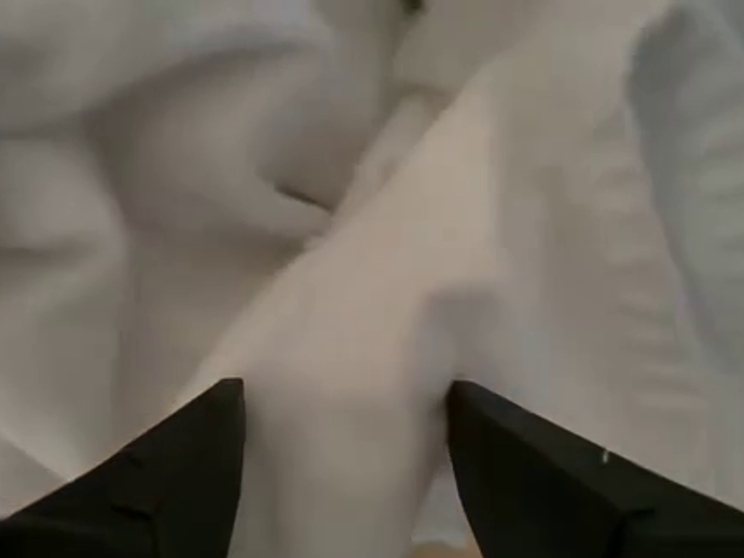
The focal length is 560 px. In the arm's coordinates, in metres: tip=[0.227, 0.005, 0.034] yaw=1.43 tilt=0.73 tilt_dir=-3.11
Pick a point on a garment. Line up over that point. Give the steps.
Garment: at (345, 396)
Where the gripper would land: (353, 406)
Offset right in the image: about -0.001 m
Offset up in the image: about 0.000 m
Image right, in the arm's axes = (cos(yaw), sin(yaw)) = (cos(1.43), sin(1.43)) = (0.140, 0.990)
Image up, in the arm's axes = (-sin(yaw), cos(yaw)) = (-0.990, 0.140)
Move = offset right * image right + offset up * image up = -0.001 * (0.140, 0.990) + 0.000 * (-0.990, 0.140) = (0.000, -0.001) m
New position = tip + move = (0.227, 0.005) + (0.000, -0.001) = (0.227, 0.004) m
Length of the move = sqrt(0.000^2 + (-0.001)^2) = 0.001 m
Already lined up (within 0.02 m)? 0.001 < 0.02, so yes
